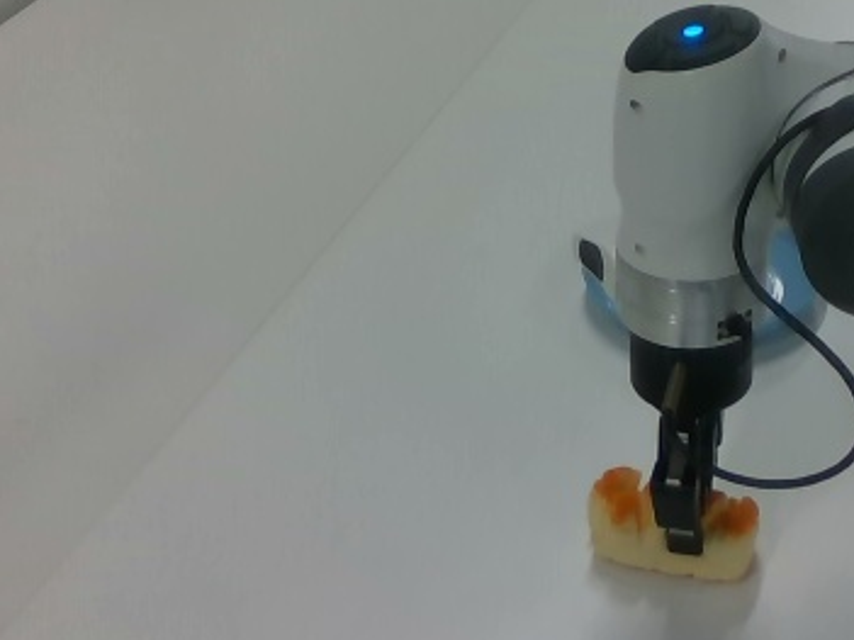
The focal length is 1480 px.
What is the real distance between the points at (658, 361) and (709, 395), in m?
0.04
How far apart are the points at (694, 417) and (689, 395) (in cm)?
1.7
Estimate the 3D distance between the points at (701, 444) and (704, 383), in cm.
5.7
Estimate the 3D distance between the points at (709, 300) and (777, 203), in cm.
6.5
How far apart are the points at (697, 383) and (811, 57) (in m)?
0.20
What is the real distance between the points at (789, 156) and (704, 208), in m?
0.05
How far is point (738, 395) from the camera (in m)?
0.87
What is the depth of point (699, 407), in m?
0.86
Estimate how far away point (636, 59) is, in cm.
75.5
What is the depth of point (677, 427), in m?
0.87
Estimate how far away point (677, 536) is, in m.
0.93
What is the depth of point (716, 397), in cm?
85.7
